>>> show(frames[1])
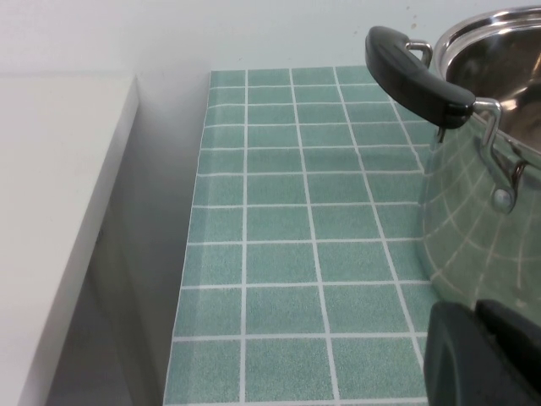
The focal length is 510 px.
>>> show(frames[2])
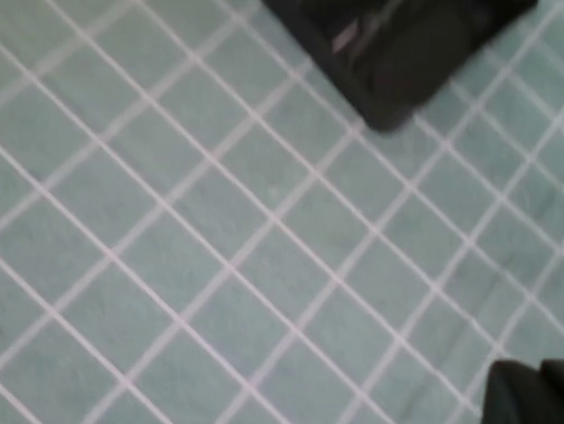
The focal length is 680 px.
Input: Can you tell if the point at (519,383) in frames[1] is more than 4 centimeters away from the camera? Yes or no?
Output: yes
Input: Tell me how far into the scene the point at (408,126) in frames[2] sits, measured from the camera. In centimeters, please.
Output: 43.9 centimeters
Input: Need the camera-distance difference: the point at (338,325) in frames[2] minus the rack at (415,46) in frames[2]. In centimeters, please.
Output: -7.8 centimeters
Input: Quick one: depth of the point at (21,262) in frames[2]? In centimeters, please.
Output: 33.6 centimeters
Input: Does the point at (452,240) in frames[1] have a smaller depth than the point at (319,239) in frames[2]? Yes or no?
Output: yes
